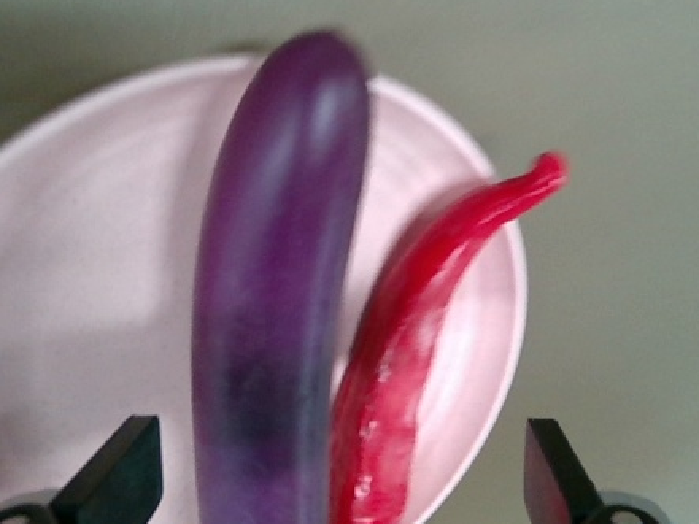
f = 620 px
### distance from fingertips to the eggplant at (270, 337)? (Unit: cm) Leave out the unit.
3.3

